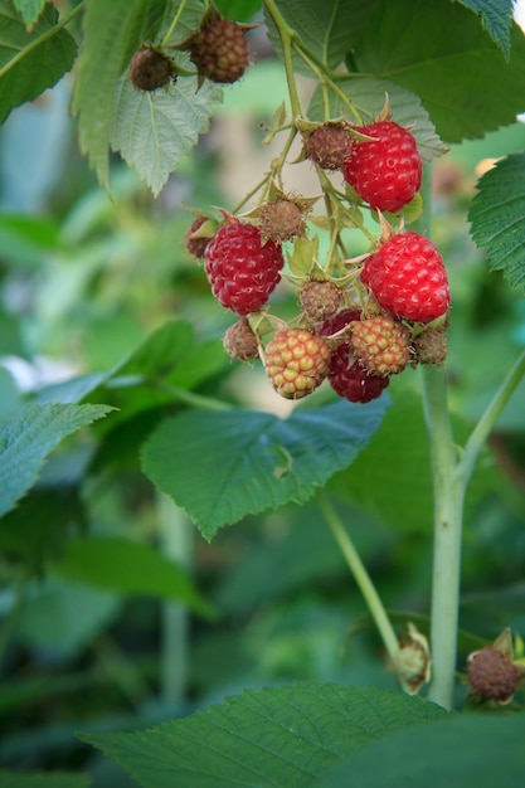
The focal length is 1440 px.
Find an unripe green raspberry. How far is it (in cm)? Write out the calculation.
Pixel: (296, 361)
Opposite edges: (293, 398), (300, 329)
Apparent size = sqrt((300 - 293)**2 + (398 - 329)**2) = 69 px
True size ~ 1.6 cm
Depth = focal length * true size / apparent size = 1440 * 1.6 / 69 = 33.4 cm
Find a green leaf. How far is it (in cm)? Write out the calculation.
Pixel: (265, 738)
Opposite edges: (83, 740), (443, 710)
Apparent size = sqrt((443 - 83)**2 + (740 - 710)**2) = 361 px
True size ~ 8.1 cm
Depth = focal length * true size / apparent size = 1440 * 8.1 / 361 = 32.3 cm
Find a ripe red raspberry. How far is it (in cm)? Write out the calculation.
Pixel: (242, 267)
Opposite edges: (234, 222), (249, 311)
Apparent size = sqrt((249 - 234)**2 + (311 - 222)**2) = 90 px
True size ~ 2.2 cm
Depth = focal length * true size / apparent size = 1440 * 2.2 / 90 = 35.2 cm
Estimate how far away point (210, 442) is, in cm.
40.6
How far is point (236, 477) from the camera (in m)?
0.383
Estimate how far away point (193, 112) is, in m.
0.354
